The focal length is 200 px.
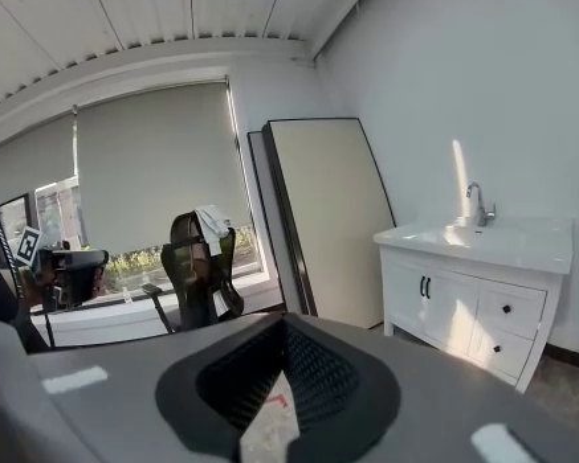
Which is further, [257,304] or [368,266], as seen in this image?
[257,304]

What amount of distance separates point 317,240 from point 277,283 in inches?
32.36

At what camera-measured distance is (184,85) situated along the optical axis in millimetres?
1718

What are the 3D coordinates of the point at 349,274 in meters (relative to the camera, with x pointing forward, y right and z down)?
(1.509, 0.460, 0.337)

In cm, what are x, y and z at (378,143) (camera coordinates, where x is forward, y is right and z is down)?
(161.7, 80.5, -78.7)

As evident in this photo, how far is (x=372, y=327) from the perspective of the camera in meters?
1.527

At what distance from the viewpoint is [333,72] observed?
1.821 metres

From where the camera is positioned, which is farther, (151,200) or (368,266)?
(151,200)

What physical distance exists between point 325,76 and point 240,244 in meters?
2.167

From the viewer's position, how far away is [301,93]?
76.25 inches

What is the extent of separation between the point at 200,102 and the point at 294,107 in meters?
1.031

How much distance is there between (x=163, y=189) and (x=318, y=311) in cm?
181.7

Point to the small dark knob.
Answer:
(505, 308)

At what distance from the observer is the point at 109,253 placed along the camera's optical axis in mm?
1653

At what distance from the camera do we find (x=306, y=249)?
1.446 metres

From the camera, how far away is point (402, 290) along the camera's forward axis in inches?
45.90

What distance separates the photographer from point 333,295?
145.9cm
